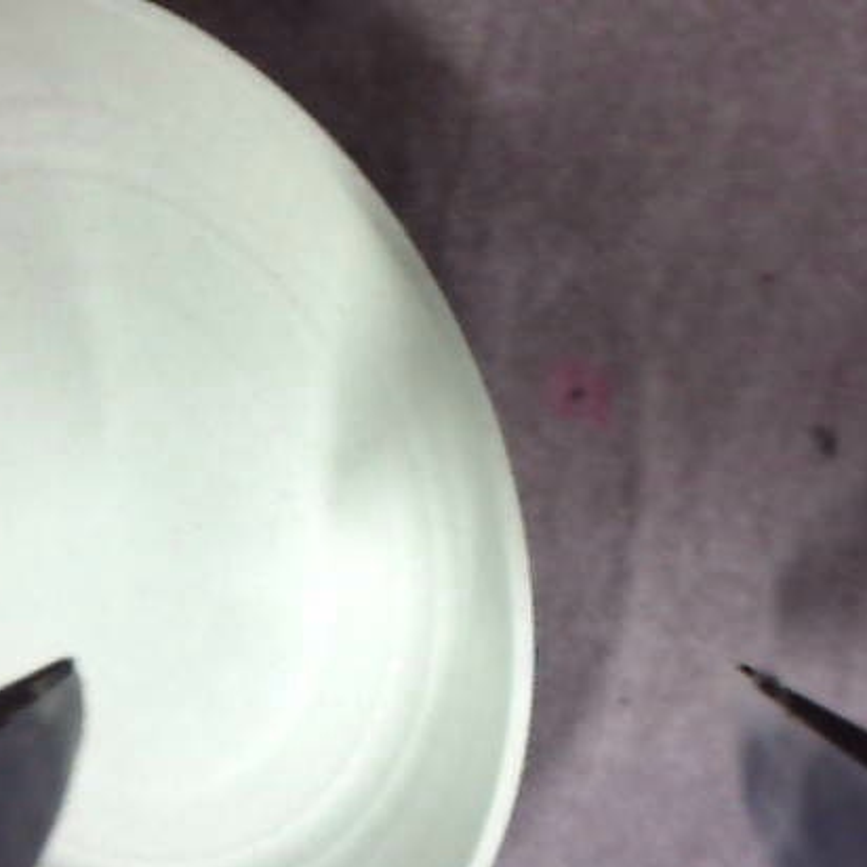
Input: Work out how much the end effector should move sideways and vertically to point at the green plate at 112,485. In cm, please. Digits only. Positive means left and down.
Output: (6.2, -0.7)
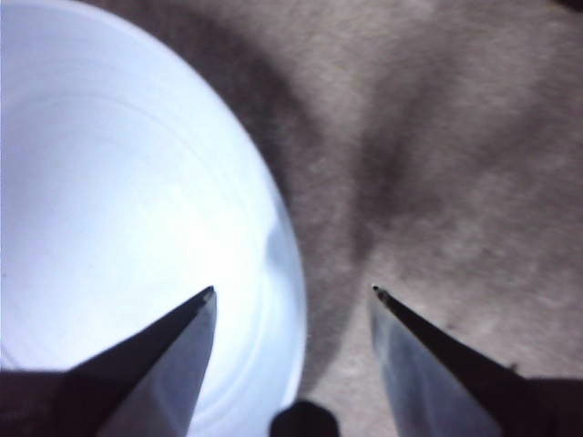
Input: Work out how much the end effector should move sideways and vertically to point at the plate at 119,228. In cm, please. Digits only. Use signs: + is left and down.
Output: (7.3, -0.7)
